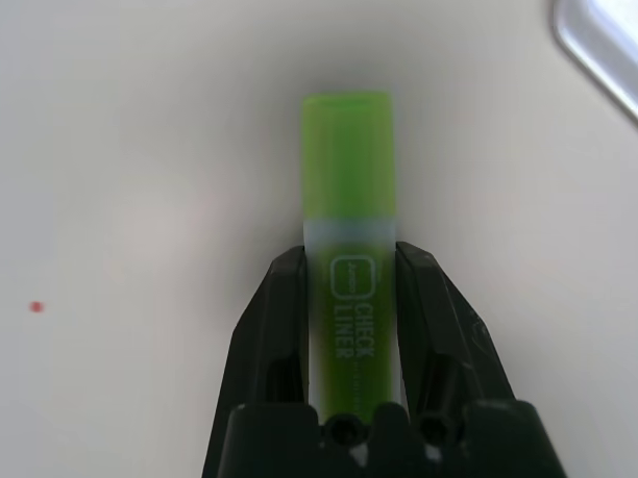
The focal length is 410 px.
Query: Is the spot at pixel 253,353 nearer the camera than the light-green highlighter pen at pixel 348,244, or is it the reverse?
Result: The spot at pixel 253,353, I think.
Query: Depth of the spot at pixel 147,262 from the viewer?
Result: The camera is 14.6 centimeters from the spot at pixel 147,262.
Query: what depth is the spot at pixel 196,331 at
Result: Around 14.5 centimeters.
Query: In terms of distance from the camera, does the spot at pixel 578,416 exceed the spot at pixel 484,380? (Y/N)
Result: Y
Query: Where along the depth axis is the spot at pixel 548,241, counting from the camera?
Result: About 12.8 centimeters from the camera.
Query: So how far away from us is the spot at pixel 57,162 in this picture?
Result: 14.9 centimeters, roughly.
